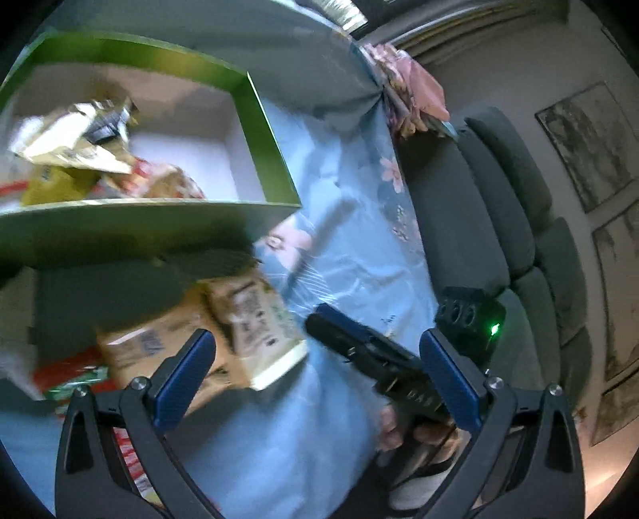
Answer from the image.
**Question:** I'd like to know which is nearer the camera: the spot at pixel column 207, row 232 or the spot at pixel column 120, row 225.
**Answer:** The spot at pixel column 120, row 225

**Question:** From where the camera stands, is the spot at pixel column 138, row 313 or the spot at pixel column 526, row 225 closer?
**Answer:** The spot at pixel column 138, row 313

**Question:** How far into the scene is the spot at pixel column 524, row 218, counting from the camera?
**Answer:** 70.5 cm

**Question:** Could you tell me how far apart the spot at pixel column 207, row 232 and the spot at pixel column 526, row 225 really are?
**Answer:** 105.1 cm

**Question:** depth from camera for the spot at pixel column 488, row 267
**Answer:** 68.9 cm

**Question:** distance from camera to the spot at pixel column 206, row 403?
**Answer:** 13.0 cm

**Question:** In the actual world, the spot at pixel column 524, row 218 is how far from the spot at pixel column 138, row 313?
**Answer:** 111.2 cm

